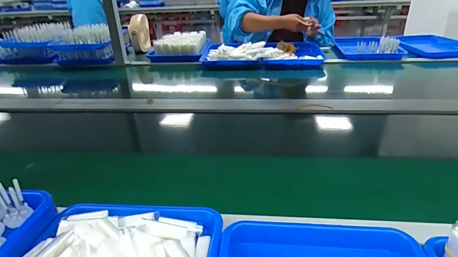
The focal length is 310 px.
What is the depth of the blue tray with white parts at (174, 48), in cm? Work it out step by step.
Edges: (147, 52), (204, 49)
Actual size ≈ 25.4 cm
Size in the image = sqrt((204 - 147)^2 + (52 - 49)^2) = 57 px
Depth = focal length * actual size / size in the image = 310 * 25.4 / 57 = 138.1 cm
